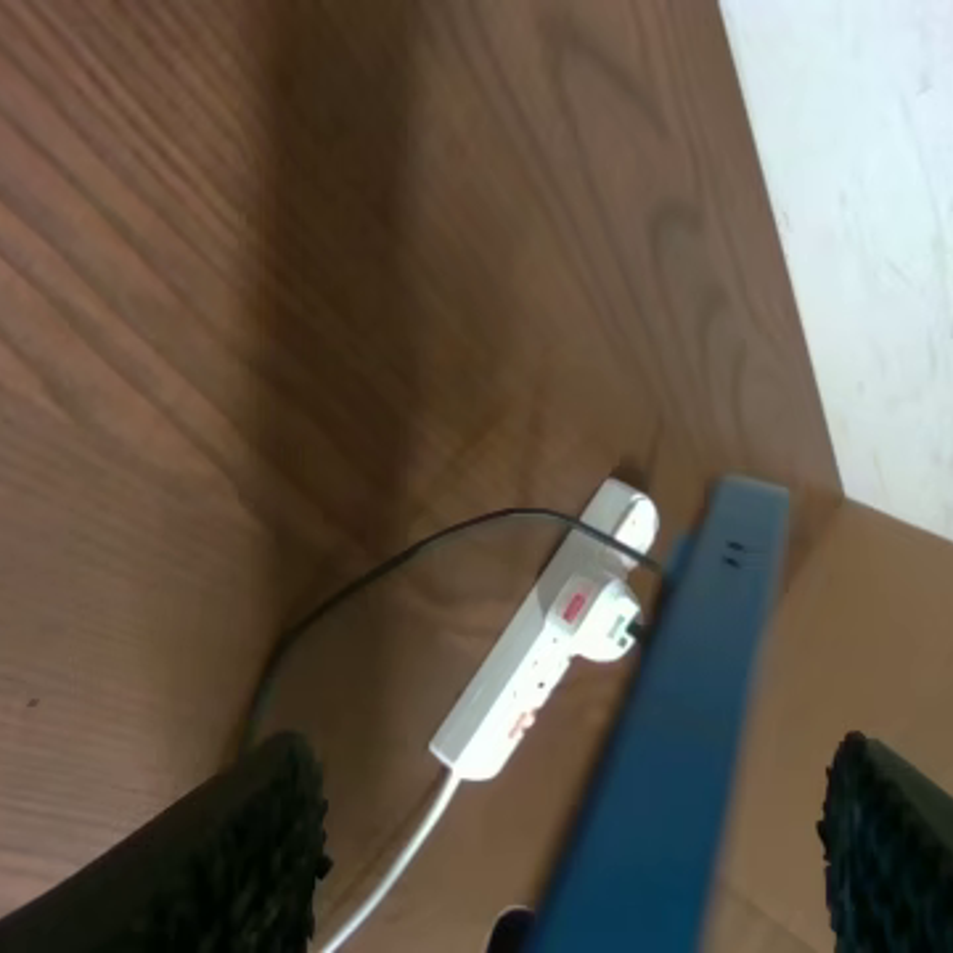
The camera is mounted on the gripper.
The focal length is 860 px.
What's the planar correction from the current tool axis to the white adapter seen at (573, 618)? left: 0.006 metres and down: 0.229 metres
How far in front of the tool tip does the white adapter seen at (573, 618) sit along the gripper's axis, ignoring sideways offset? 0.353 metres
